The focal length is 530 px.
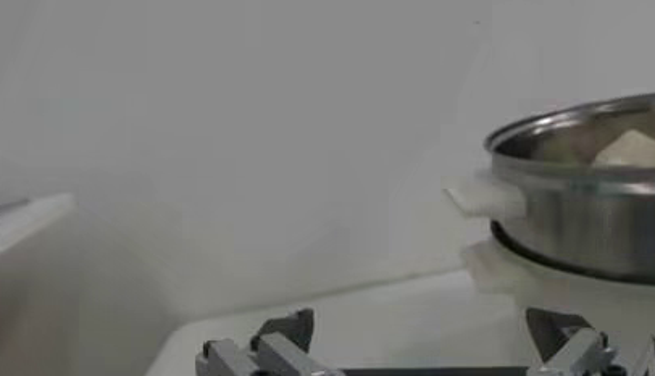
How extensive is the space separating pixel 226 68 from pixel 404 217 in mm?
296

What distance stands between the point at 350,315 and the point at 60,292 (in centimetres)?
39.4

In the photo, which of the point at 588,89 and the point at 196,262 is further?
the point at 196,262

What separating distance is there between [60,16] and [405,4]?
411 mm

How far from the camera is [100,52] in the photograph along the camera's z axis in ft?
2.219

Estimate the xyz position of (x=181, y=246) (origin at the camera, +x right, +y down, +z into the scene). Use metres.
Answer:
(-0.191, 0.078, 0.733)

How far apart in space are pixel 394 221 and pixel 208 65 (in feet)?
1.015

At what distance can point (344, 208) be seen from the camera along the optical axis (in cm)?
71.6

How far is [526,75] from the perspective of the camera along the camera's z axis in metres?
0.667

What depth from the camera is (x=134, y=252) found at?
28.98 inches

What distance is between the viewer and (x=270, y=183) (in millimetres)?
710

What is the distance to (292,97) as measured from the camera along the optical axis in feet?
2.242

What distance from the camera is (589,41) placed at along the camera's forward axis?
0.653 metres

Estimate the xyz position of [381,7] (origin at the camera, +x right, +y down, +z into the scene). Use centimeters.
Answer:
(6.8, -22.2, 65.4)

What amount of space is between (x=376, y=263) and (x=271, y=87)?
0.272m

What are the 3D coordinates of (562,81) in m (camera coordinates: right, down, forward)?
(0.307, -0.139, 0.666)

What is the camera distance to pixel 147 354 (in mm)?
773

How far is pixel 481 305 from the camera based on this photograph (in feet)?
2.007

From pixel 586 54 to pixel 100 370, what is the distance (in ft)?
2.586

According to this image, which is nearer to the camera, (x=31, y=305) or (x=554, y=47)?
(x=554, y=47)
